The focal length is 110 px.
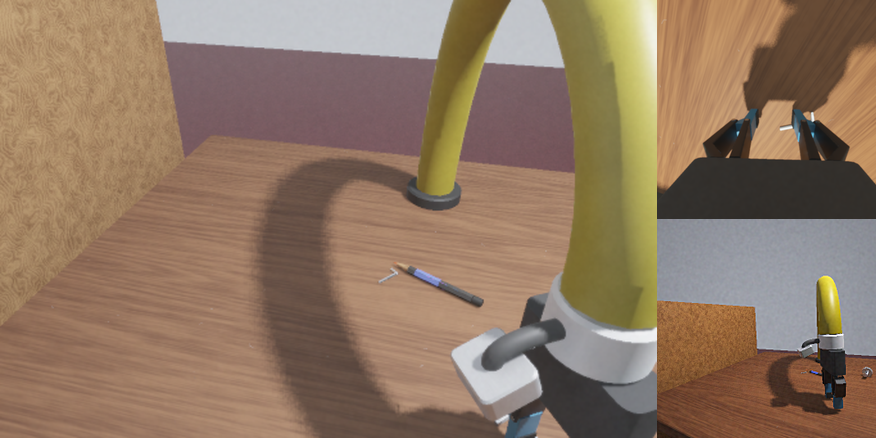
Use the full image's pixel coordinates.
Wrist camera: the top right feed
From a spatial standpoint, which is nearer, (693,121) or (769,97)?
(769,97)

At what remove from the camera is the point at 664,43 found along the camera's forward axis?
0.14 meters

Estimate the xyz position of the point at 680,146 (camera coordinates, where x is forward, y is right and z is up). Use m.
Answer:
(0.215, -0.164, -0.072)

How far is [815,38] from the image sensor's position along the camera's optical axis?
0.12 metres

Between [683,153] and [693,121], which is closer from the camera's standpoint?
[693,121]

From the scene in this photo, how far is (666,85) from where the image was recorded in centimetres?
16.7

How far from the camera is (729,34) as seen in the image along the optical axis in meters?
0.13

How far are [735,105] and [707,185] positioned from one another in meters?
0.13

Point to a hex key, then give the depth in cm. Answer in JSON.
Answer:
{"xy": [790, 127], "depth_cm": 16.8}

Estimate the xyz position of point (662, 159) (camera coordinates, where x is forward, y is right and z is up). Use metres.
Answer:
(0.235, -0.215, -0.104)

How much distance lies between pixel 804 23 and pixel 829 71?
65 mm

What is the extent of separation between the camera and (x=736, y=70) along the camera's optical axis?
14.7 centimetres

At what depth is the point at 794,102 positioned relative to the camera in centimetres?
15.6

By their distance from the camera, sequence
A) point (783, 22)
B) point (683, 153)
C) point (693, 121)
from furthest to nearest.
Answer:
1. point (683, 153)
2. point (693, 121)
3. point (783, 22)

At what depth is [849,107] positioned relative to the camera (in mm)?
150

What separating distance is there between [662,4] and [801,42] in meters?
0.17

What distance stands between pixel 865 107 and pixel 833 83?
6.4cm

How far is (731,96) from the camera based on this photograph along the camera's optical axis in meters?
0.16
